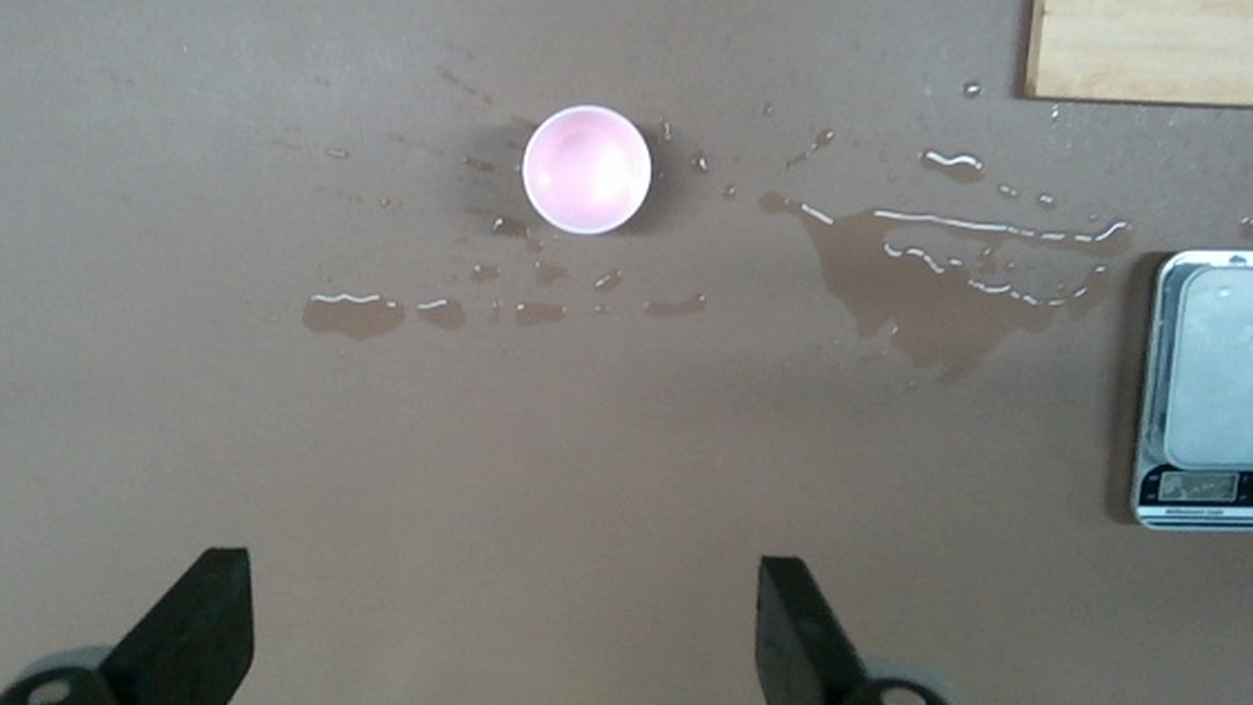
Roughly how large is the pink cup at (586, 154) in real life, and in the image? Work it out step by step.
Actual size: about 7.9 cm
Endpoints: (586, 105), (586, 232)
Size in pixels = 232 - 105 = 127 px
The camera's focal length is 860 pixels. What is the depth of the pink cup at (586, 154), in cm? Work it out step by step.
Distance = focal length * actual size / size in pixels = 860 * 7.9 / 127 = 53.5 cm
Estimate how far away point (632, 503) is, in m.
0.645
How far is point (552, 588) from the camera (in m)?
0.656
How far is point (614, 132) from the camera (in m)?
0.540
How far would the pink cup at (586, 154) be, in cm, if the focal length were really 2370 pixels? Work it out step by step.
Distance = focal length * actual size / size in pixels = 2370 * 7.9 / 127 = 147.4 cm
